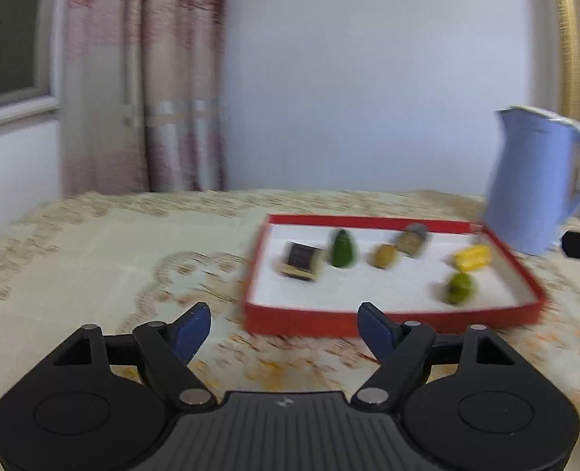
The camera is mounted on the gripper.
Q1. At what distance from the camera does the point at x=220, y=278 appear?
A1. 0.322m

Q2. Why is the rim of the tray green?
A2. The rim of the tray isn't green; it's red.

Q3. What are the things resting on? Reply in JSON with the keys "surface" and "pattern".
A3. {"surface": "a table covered with a light cloth", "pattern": "floral"}

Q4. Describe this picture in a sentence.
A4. A black gripper is in front of a red-rimmed tray with a white inside, which holds several small objects, with a blue pitcher-like container off to the right.

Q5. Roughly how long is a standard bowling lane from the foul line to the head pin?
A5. About 18 metres (60 feet)

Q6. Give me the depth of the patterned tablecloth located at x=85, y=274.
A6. 0.309m

